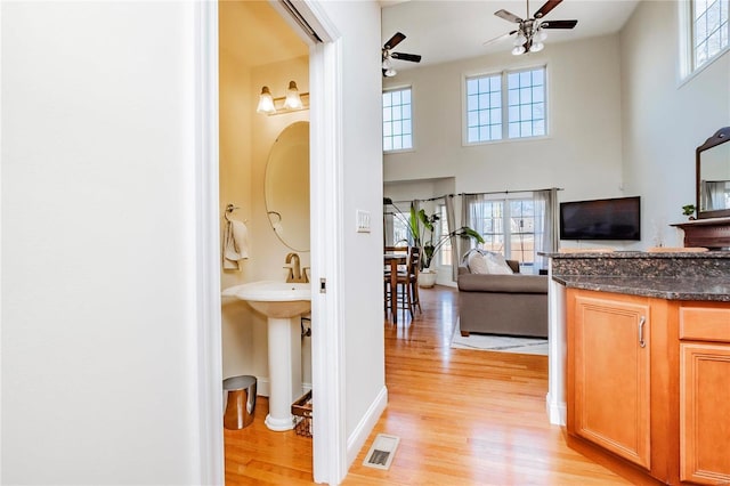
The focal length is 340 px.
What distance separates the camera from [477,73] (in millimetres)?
7406

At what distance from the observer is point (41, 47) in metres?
0.52

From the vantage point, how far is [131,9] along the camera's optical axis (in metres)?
0.65

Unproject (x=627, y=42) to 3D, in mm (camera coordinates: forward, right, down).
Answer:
(6148, 4753, -3619)

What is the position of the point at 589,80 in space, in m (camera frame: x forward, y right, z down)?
(6.72, 4.43, -3.21)

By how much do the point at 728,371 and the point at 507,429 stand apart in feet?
3.49

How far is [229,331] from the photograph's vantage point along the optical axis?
229cm

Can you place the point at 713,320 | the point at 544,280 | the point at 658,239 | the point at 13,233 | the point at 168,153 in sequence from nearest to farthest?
1. the point at 13,233
2. the point at 168,153
3. the point at 713,320
4. the point at 544,280
5. the point at 658,239

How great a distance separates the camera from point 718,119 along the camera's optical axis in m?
3.88

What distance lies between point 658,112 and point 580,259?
4.92 metres

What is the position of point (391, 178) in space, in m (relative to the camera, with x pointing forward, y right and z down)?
(8.20, 0.65, -1.55)

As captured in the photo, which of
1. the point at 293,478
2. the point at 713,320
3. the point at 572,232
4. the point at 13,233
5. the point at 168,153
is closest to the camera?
the point at 13,233

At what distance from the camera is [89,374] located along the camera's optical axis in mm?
585

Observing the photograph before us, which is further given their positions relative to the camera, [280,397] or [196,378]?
[280,397]

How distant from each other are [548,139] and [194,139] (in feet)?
25.4

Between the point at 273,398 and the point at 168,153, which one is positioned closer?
the point at 168,153

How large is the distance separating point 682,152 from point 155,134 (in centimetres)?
617

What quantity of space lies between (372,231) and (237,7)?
4.79 ft

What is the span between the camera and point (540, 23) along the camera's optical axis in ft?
14.5

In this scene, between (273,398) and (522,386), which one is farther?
(522,386)

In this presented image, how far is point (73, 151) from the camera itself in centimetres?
56

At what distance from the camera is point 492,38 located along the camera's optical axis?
646cm

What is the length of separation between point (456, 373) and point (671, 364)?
1648 mm
